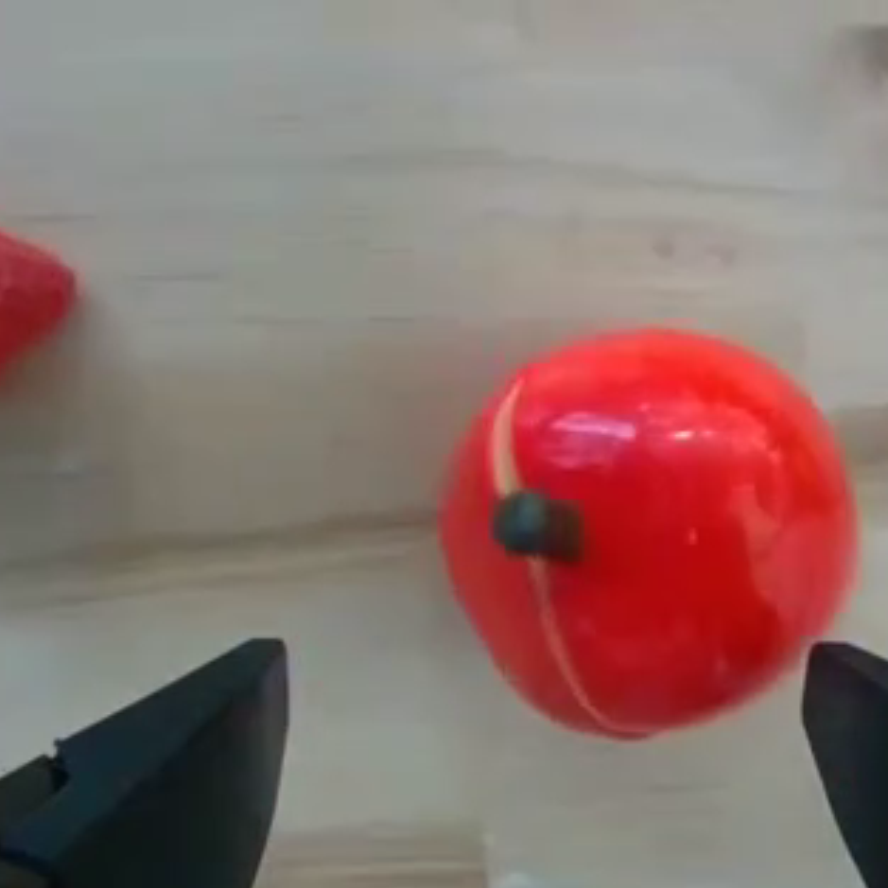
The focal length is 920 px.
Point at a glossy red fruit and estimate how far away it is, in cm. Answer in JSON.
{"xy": [645, 512], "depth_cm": 11.5}
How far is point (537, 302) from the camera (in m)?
0.156
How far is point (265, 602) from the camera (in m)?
0.160
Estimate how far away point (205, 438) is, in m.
0.153
